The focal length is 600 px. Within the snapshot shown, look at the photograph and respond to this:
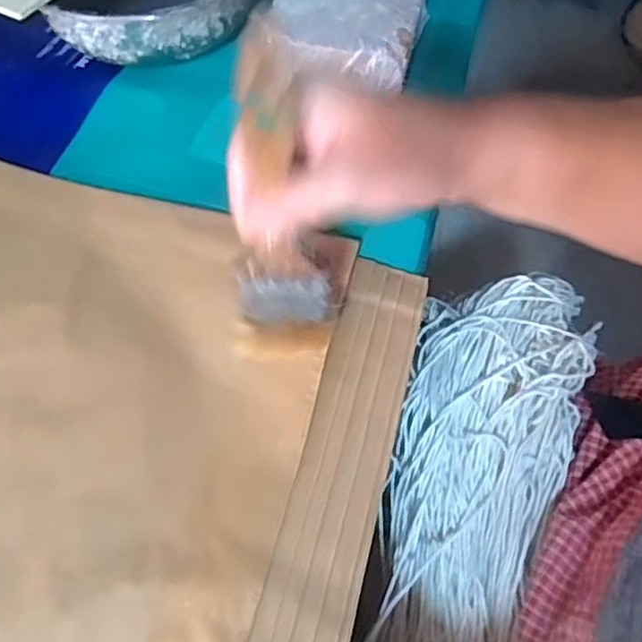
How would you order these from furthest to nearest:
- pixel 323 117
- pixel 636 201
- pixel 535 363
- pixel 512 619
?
pixel 535 363 > pixel 512 619 > pixel 636 201 > pixel 323 117

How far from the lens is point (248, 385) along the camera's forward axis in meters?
0.348

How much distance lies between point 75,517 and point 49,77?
0.368 m

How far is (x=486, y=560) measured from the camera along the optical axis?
0.403 meters

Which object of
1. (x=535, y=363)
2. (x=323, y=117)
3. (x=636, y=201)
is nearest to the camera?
(x=323, y=117)

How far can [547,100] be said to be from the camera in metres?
0.275

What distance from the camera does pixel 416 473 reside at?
445 mm

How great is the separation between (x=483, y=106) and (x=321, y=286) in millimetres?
110

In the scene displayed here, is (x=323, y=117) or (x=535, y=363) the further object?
(x=535, y=363)

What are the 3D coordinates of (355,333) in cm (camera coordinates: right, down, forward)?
(2.0, 0.7, 37.7)

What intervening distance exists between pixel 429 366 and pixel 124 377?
0.230 m

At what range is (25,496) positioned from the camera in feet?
1.057

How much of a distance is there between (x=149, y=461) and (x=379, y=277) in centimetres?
18.1

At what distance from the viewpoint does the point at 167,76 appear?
48.2cm

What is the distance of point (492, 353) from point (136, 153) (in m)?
0.305

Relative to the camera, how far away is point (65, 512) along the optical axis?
319mm

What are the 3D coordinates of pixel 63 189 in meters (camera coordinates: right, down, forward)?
(-0.187, -0.095, 0.417)

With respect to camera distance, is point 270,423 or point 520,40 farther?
point 520,40

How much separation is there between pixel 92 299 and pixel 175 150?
0.150m

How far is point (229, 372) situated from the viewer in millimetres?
349

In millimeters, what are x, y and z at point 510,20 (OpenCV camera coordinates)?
(498, -792, 1562)

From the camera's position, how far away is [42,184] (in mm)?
418
